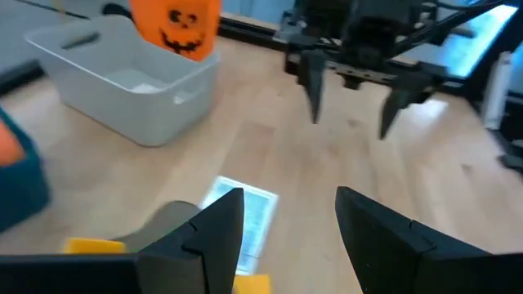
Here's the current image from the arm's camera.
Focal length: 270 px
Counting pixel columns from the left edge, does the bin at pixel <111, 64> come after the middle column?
no
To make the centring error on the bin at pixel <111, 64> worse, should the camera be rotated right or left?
right
